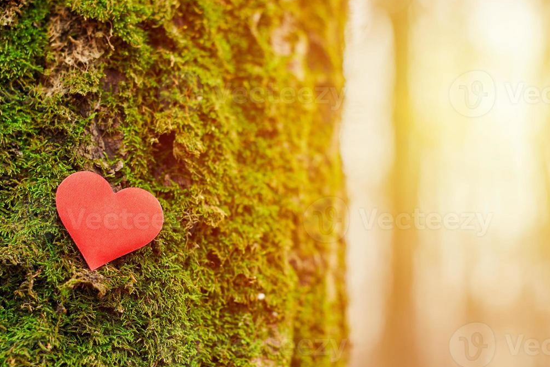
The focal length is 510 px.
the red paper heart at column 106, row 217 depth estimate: 9 inches
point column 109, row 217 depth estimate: 9 inches
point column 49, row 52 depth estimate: 10 inches
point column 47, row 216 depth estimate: 9 inches
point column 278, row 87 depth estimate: 11 inches
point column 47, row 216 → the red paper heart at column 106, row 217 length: 1 inch
